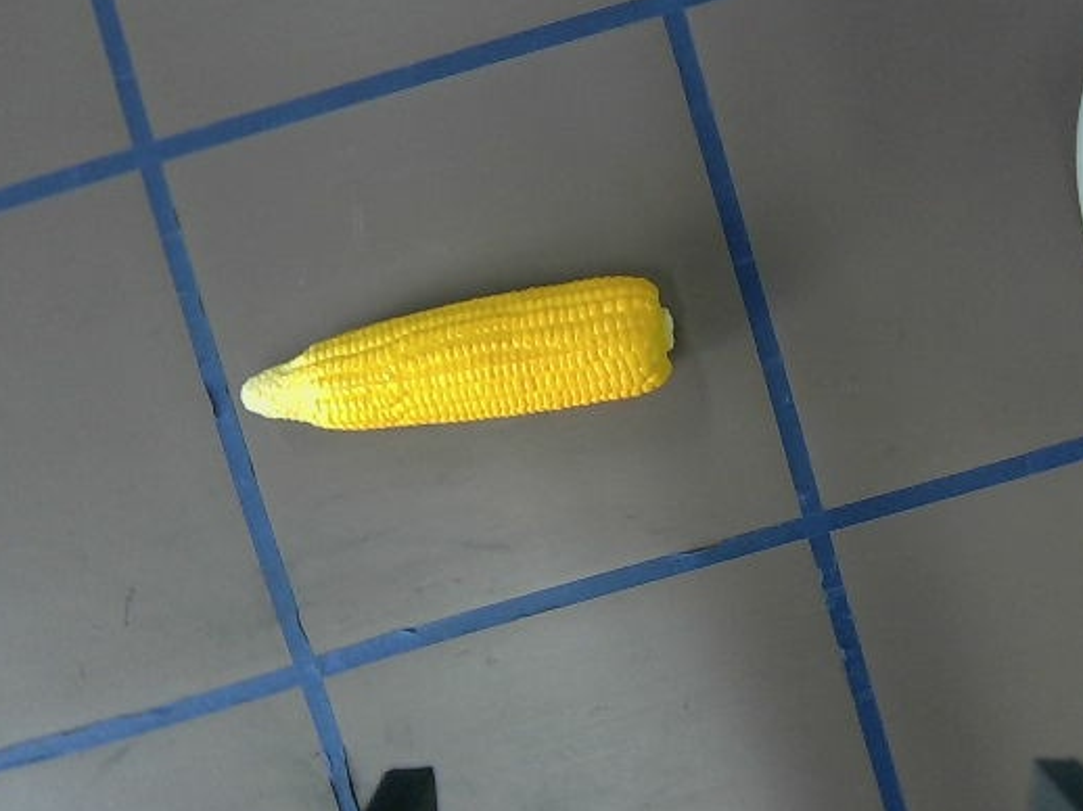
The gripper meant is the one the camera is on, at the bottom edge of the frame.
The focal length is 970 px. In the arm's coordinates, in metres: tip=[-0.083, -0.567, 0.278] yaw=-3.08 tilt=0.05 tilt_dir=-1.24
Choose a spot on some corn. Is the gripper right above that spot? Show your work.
Corn: at (575, 341)
Going straight down, the gripper lands at: (687, 534)
Gap right in the picture: about -0.045 m
Gap up in the picture: about 0.085 m
Picture right, in the arm's axes = (cos(yaw), sin(yaw)) = (cos(-3.08), sin(-3.08)) = (-0.998, -0.062)
Picture up, in the arm's axes = (-sin(yaw), cos(yaw)) = (0.062, -0.998)
Move = gap right * picture right + gap up * picture up = -0.045 * (-0.998, -0.062) + 0.085 * (0.062, -0.998) = (0.050, -0.082) m
Goal = tip + move = (-0.083, -0.567) + (0.050, -0.082) = (-0.033, -0.649) m
Distance to move = sqrt(0.050^2 + (-0.082)^2) = 0.096 m
Lined up (within 0.02 m)? 0.096 >= 0.02, so no
